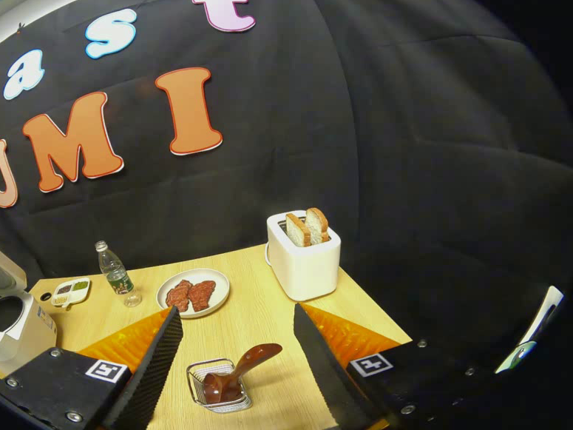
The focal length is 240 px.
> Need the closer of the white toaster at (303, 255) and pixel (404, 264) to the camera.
white toaster at (303, 255)
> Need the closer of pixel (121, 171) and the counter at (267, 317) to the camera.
counter at (267, 317)
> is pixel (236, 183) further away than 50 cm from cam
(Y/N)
Y
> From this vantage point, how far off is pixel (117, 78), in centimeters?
44.7
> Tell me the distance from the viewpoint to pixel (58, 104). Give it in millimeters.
381
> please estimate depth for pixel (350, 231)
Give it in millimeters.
949
